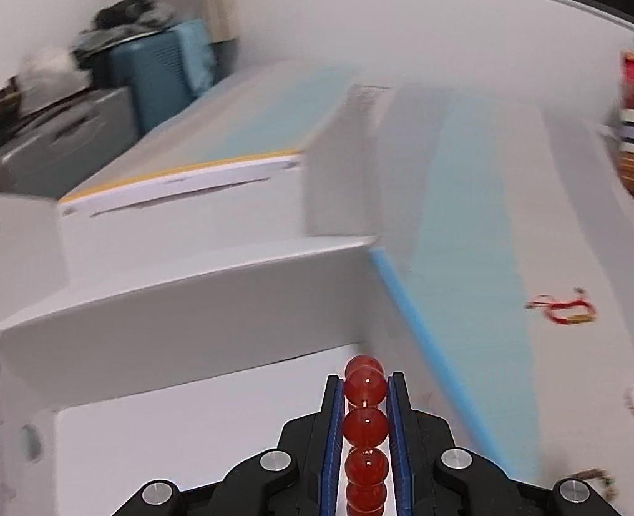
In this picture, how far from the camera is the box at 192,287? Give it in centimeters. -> 26.5 centimeters
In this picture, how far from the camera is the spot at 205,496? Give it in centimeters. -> 6.7 centimeters
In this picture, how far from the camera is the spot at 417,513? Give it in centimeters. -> 5.7 centimeters
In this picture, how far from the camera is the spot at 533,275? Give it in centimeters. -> 44.6 centimeters
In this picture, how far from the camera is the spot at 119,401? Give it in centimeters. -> 30.9 centimeters
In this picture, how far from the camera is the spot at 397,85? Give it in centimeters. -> 108.7 centimeters
